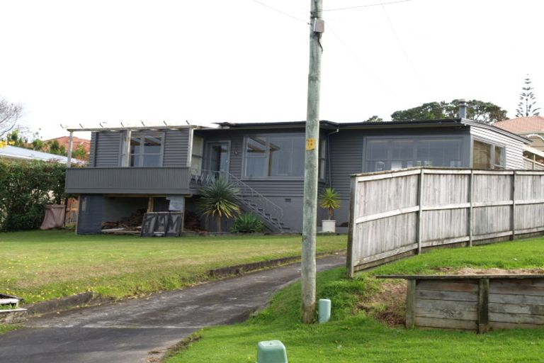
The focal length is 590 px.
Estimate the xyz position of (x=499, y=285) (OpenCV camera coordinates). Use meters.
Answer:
(2.73, 1.24, 7.07)

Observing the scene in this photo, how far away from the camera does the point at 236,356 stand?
6.67m

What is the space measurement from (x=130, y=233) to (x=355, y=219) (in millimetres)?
18611

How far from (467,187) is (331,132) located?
1370cm

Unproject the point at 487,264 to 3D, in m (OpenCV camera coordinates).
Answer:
(3.15, 1.21, 8.63)

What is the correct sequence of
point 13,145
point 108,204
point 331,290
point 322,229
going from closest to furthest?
point 331,290 < point 322,229 < point 108,204 < point 13,145

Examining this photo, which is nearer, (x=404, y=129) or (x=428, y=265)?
(x=428, y=265)

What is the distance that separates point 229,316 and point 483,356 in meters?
4.81

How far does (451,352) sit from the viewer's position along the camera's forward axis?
6.20 m

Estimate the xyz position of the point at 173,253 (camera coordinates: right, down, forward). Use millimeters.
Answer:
(-2746, 1998, 16406)

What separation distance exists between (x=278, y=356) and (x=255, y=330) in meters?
3.56

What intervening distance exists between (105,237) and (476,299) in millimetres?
19441

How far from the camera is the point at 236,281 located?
13.4m

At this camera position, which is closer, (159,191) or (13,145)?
(159,191)

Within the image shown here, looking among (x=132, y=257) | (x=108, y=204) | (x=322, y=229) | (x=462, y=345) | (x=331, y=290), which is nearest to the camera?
(x=462, y=345)

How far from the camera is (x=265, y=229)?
2417cm

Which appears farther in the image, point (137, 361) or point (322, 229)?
point (322, 229)

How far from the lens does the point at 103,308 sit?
10.9m

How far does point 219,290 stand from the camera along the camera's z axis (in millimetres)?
12336

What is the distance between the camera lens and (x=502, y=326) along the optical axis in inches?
275

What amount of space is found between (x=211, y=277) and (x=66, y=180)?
54.5ft

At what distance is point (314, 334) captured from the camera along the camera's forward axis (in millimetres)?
7520

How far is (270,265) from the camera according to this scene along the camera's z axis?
1549cm
